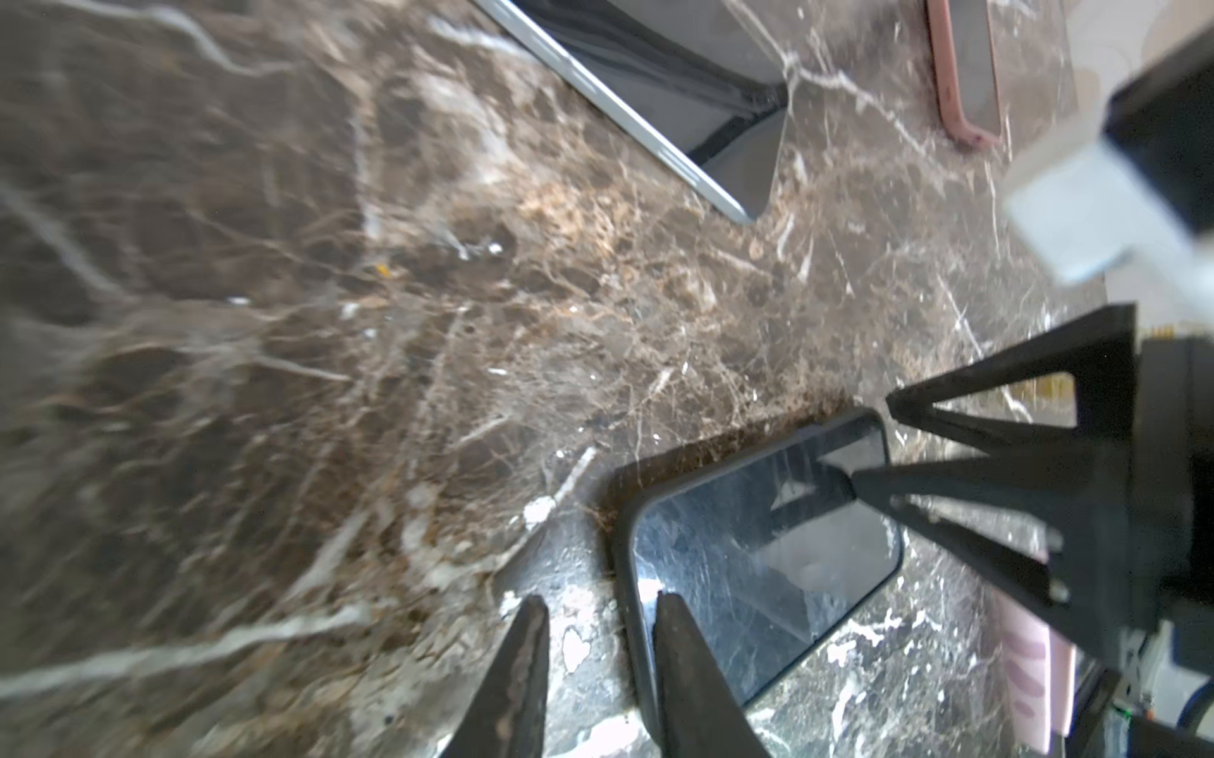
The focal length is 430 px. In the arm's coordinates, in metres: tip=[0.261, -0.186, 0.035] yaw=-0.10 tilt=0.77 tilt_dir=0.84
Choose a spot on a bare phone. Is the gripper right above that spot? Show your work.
Bare phone: at (963, 114)
Spot straight below the gripper: (546, 586)
Offset right in the image ≈ 0.275 m
Offset up in the image ≈ 0.231 m
Image right, in the arm's axes = (cos(yaw), sin(yaw)) = (cos(-0.10), sin(-0.10)) = (0.995, -0.100)
Image up, in the arm's axes = (-sin(yaw), cos(yaw)) = (0.100, 0.995)
Move = offset right * image right + offset up * image up = 0.275 * (0.995, -0.100) + 0.231 * (0.100, 0.995) = (0.297, 0.202) m
Goal = tip + move = (0.261, -0.186) + (0.297, 0.202) = (0.558, 0.016) m
Length of the move = sqrt(0.297^2 + 0.202^2) = 0.359 m
Lined up (within 0.02 m)? 0.359 >= 0.02, so no
